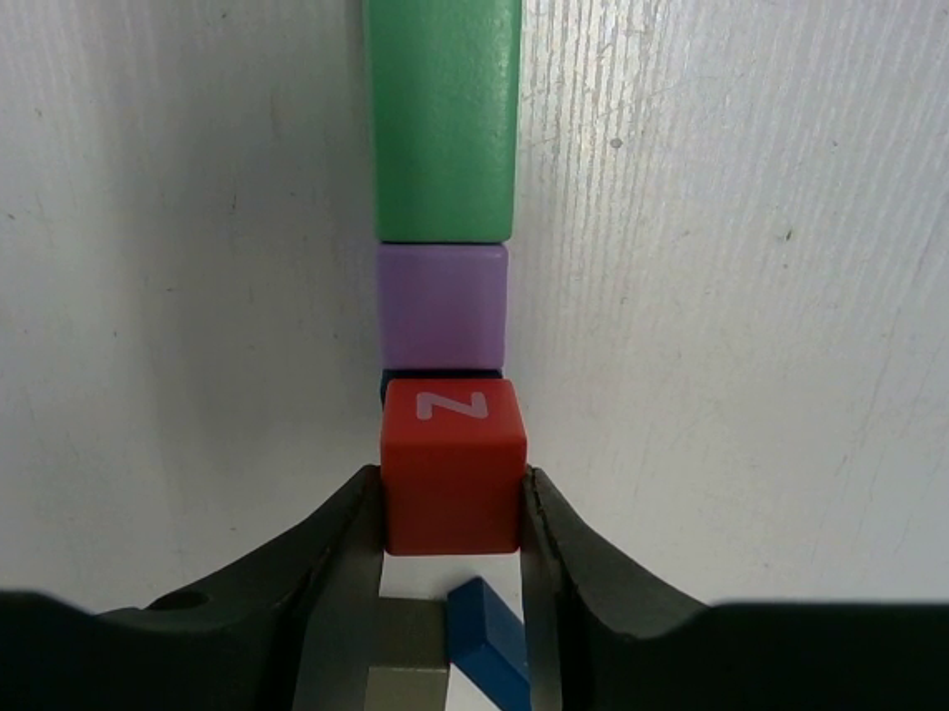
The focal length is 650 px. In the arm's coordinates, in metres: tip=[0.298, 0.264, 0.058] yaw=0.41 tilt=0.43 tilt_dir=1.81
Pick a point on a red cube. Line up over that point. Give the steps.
Red cube: at (452, 467)
Where the gripper would land: (454, 480)
Error right in the image ~ -0.002 m
Error up in the image ~ 0.012 m
Image right, in the arm's axes = (cos(yaw), sin(yaw)) = (cos(0.41), sin(0.41)) = (0.917, 0.399)
Image up, in the arm's axes = (-sin(yaw), cos(yaw)) = (-0.399, 0.917)
Move = error right * image right + error up * image up = -0.002 * (0.917, 0.399) + 0.012 * (-0.399, 0.917) = (-0.007, 0.010) m
New position = tip + move = (0.298, 0.264) + (-0.007, 0.010) = (0.291, 0.274) m
Length of the move = sqrt((-0.007)**2 + 0.010**2) = 0.012 m
Lined up before moving (within 0.02 m)? 0.012 < 0.02, so yes
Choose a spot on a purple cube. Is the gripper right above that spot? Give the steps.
Purple cube: at (441, 306)
Where the gripper would land: (454, 480)
Error right in the image ~ -0.003 m
Error up in the image ~ 0.036 m
Image right, in the arm's axes = (cos(yaw), sin(yaw)) = (cos(0.41), sin(0.41)) = (0.917, 0.399)
Image up, in the arm's axes = (-sin(yaw), cos(yaw)) = (-0.399, 0.917)
Move = error right * image right + error up * image up = -0.003 * (0.917, 0.399) + 0.036 * (-0.399, 0.917) = (-0.017, 0.032) m
New position = tip + move = (0.298, 0.264) + (-0.017, 0.032) = (0.281, 0.296) m
Length of the move = sqrt((-0.017)**2 + 0.032**2) = 0.036 m
Lined up (within 0.02 m)? 0.036 >= 0.02, so no
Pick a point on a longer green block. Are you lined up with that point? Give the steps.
Longer green block: at (446, 117)
Where the gripper would land: (454, 480)
Error right in the image ~ -0.001 m
Error up in the image ~ 0.076 m
Image right, in the arm's axes = (cos(yaw), sin(yaw)) = (cos(0.41), sin(0.41)) = (0.917, 0.399)
Image up, in the arm's axes = (-sin(yaw), cos(yaw)) = (-0.399, 0.917)
Move = error right * image right + error up * image up = -0.001 * (0.917, 0.399) + 0.076 * (-0.399, 0.917) = (-0.031, 0.069) m
New position = tip + move = (0.298, 0.264) + (-0.031, 0.069) = (0.267, 0.333) m
Length of the move = sqrt((-0.031)**2 + 0.069**2) = 0.076 m
Lined up (within 0.02 m)? 0.076 >= 0.02, so no
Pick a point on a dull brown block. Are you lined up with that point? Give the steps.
Dull brown block: at (403, 681)
Where the gripper would land: (454, 480)
Error right in the image ~ -0.018 m
Error up in the image ~ -0.088 m
Image right, in the arm's axes = (cos(yaw), sin(yaw)) = (cos(0.41), sin(0.41)) = (0.917, 0.399)
Image up, in the arm's axes = (-sin(yaw), cos(yaw)) = (-0.399, 0.917)
Move = error right * image right + error up * image up = -0.018 * (0.917, 0.399) + (-0.088) * (-0.399, 0.917) = (0.019, -0.088) m
New position = tip + move = (0.298, 0.264) + (0.019, -0.088) = (0.317, 0.176) m
Length of the move = sqrt(0.019**2 + (-0.088)**2) = 0.090 m
Lined up (within 0.02 m)? 0.090 >= 0.02, so no
